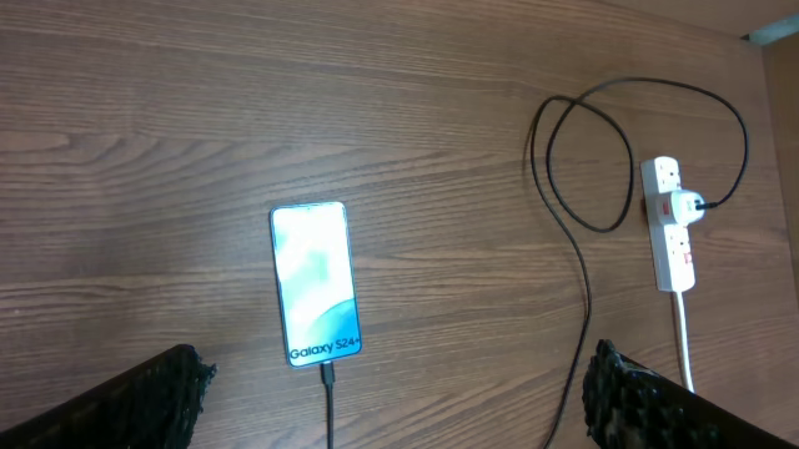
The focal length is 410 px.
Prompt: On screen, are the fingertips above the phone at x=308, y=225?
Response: No

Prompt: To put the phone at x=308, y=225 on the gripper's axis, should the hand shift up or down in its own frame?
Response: Down

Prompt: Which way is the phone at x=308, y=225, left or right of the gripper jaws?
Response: Left

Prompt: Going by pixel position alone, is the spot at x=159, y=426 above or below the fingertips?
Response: Below

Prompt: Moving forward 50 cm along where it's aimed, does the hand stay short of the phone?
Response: No

